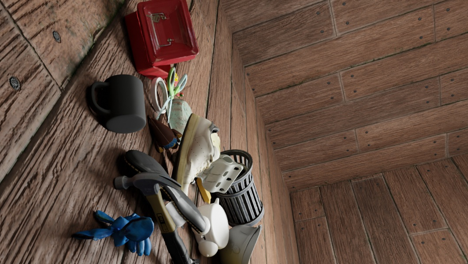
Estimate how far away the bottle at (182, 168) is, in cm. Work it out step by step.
Edges: (181, 146), (181, 184)
True size across the view ~ 10.3 cm
Size in pixels = 184 - 146 = 38 px
Focal length ~ 400 px
Depth = focal length * true size / size in pixels = 400 * 10.3 / 38 = 108.4 cm
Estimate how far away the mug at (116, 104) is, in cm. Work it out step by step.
Edges: (88, 104), (144, 104)
True size across the view ~ 10.8 cm
Size in pixels = 144 - 88 = 56 px
Depth = focal length * true size / size in pixels = 400 * 10.8 / 56 = 77.1 cm
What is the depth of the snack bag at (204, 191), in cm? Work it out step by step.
Edges: (198, 177), (209, 203)
True size across the view ~ 8.6 cm
Size in pixels = sqrt((209 - 198)**2 + (203 - 177)**2) = 28 px
Depth = focal length * true size / size in pixels = 400 * 8.6 / 28 = 122.9 cm
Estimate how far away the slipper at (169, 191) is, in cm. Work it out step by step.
Edges: (127, 151), (207, 228)
True size across the view ~ 23.4 cm
Size in pixels = sqrt((207 - 127)**2 + (228 - 151)**2) = 111 px
Depth = focal length * true size / size in pixels = 400 * 23.4 / 111 = 84.3 cm
